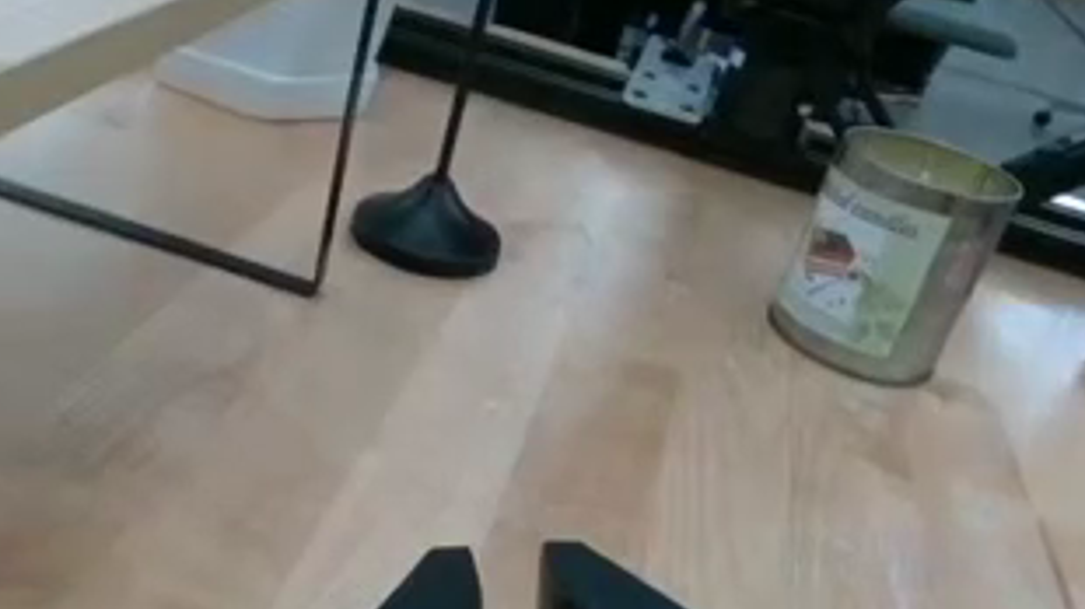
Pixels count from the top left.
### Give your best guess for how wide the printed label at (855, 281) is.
Roughly 0.049 metres.

